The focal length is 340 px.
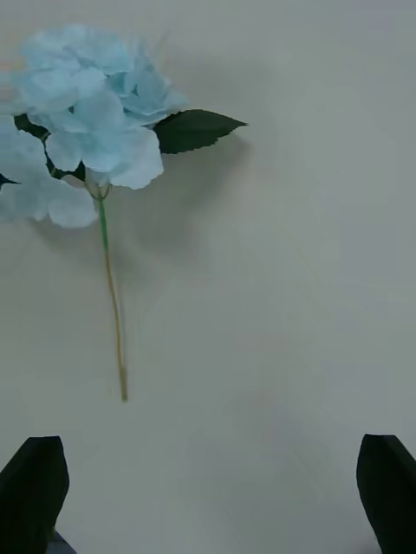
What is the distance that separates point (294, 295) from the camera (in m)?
0.285

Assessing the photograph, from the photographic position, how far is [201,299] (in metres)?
0.306

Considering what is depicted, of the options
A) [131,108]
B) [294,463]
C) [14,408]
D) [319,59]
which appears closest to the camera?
[131,108]

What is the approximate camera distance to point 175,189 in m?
0.297

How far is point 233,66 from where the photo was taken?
0.270m

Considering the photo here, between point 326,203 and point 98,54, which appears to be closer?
point 98,54

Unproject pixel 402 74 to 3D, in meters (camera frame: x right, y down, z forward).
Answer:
(0.143, -0.147, 0.243)

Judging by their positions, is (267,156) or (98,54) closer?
(98,54)

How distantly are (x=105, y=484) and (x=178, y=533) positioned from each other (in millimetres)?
93

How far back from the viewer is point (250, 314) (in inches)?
11.71

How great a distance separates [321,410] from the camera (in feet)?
0.966

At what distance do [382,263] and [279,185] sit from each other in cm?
10.2

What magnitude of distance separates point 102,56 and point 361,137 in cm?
19.0

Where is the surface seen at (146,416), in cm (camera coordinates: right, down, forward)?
(-5.8, 13.9, 34.0)

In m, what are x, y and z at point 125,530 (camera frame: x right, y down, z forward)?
(-0.086, 0.277, 0.369)

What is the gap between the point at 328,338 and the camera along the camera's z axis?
0.284m

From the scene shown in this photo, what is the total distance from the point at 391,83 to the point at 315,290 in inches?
6.40

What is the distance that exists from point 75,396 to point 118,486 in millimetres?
108

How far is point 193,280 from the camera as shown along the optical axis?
0.306m

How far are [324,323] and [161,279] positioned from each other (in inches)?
5.78

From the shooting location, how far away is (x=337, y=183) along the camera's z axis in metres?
0.264

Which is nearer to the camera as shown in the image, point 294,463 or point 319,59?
point 319,59

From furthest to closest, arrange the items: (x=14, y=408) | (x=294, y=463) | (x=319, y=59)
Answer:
(x=14, y=408)
(x=294, y=463)
(x=319, y=59)
